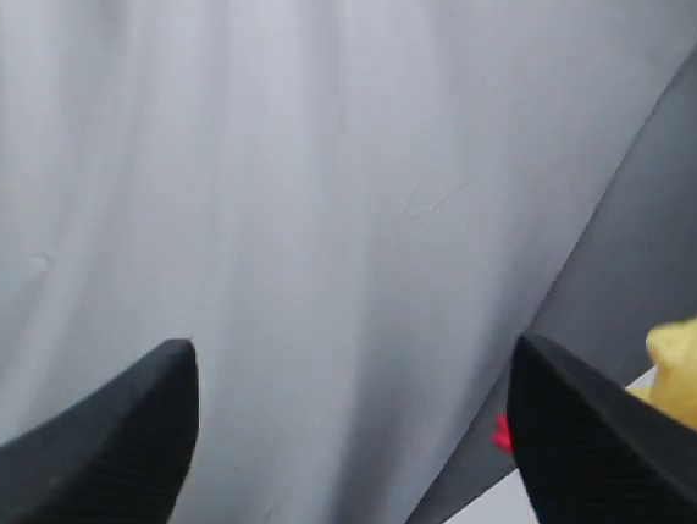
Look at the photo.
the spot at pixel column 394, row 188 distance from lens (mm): 768
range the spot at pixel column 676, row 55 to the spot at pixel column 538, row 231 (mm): 267
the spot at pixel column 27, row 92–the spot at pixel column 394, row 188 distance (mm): 470
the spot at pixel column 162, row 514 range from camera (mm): 104
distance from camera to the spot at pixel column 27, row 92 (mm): 742
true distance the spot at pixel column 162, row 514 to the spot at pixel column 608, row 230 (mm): 794
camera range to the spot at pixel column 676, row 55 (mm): 736
